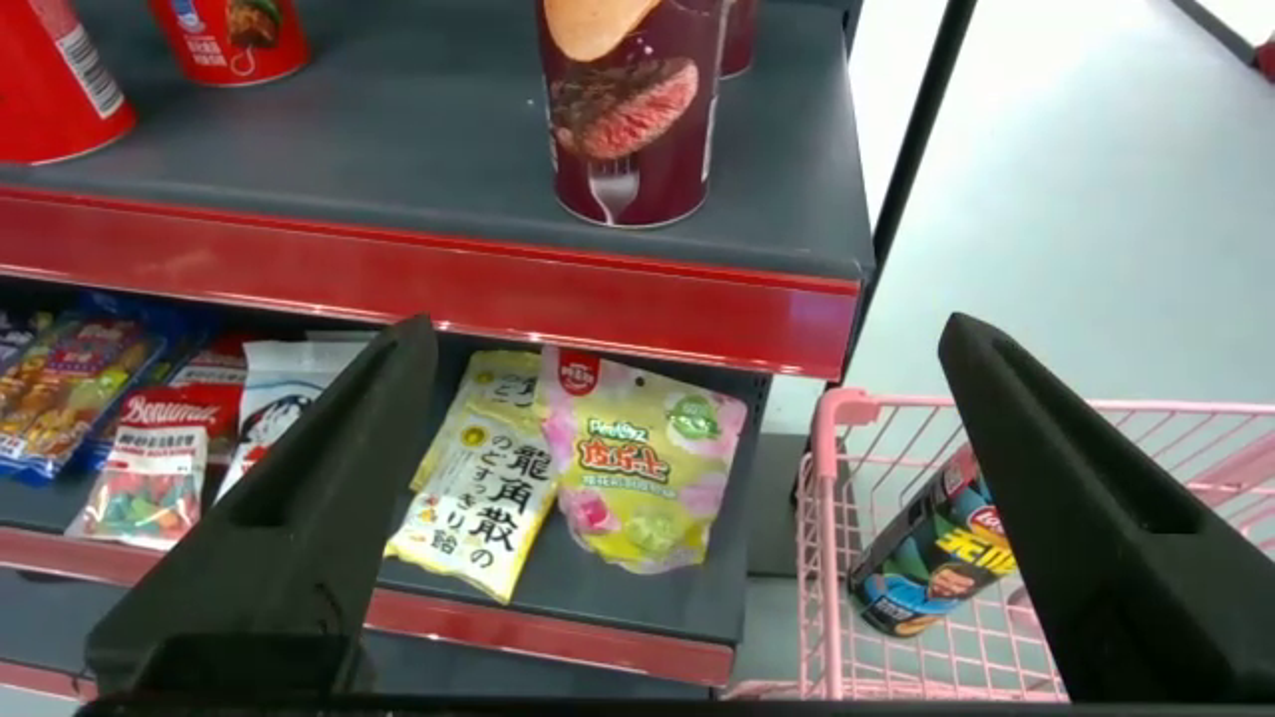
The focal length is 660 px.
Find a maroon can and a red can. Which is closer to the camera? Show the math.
Maroon can: at (630, 50), depth ≈ 20.1 cm
Red can: at (236, 38), depth ≈ 32.9 cm
Depths: 20.1 < 32.9
Answer: maroon can
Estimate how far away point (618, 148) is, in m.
0.225
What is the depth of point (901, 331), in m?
1.673
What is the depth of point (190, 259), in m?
0.273
